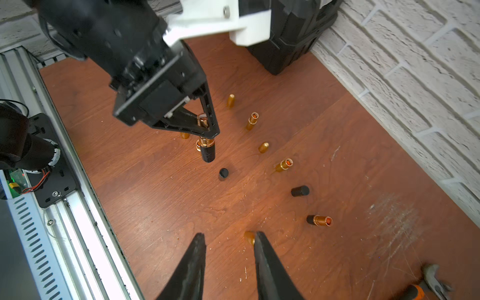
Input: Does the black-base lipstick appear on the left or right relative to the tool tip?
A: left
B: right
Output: B
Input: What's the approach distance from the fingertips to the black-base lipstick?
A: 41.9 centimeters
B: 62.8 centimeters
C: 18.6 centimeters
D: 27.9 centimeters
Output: C
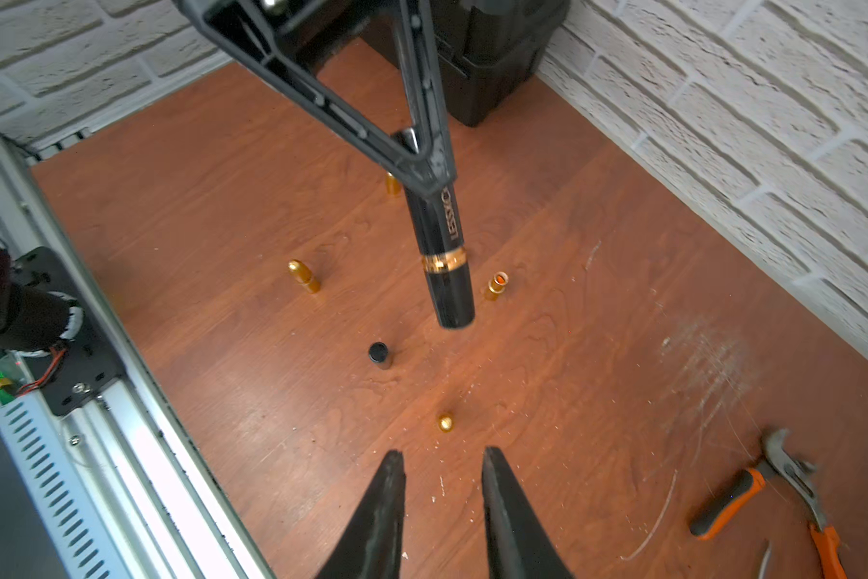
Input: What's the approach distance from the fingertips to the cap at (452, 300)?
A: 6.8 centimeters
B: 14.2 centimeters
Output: A
